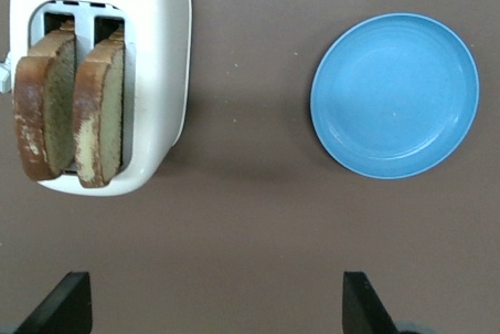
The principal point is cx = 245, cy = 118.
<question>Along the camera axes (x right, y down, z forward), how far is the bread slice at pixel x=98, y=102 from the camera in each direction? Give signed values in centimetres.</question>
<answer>(-10.1, -1.1, 29.3)</answer>
